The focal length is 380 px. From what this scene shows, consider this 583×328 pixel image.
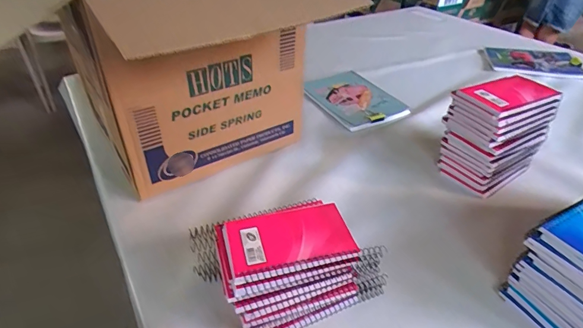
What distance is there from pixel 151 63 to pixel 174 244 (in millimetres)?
246

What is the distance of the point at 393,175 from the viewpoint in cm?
64.1

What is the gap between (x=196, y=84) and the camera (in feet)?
1.73

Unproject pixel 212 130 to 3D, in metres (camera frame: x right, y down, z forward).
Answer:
(-0.121, -0.051, 0.583)

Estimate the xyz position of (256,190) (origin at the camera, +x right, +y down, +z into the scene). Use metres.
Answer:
(-0.057, 0.042, 0.610)

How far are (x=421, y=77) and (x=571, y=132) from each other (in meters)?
0.37

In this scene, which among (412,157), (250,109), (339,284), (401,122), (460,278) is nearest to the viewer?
(339,284)

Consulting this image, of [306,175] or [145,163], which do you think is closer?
[145,163]

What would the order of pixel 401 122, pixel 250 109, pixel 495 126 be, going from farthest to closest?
1. pixel 401 122
2. pixel 250 109
3. pixel 495 126

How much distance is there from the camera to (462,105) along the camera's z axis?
0.58 metres

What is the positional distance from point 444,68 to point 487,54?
0.490 ft

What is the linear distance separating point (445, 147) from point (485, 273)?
22.5 cm

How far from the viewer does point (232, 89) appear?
1.872ft

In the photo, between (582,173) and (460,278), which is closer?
(460,278)

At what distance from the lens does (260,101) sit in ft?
2.02

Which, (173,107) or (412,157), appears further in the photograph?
(412,157)

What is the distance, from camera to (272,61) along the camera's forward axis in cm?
59.0

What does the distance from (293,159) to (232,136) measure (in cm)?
11.3

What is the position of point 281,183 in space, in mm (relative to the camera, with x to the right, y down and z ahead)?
(-16, 31, 610)

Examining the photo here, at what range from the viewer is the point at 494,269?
1.590 ft

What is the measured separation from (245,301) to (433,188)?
37.6 centimetres

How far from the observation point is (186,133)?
1.826ft

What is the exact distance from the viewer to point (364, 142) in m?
0.71
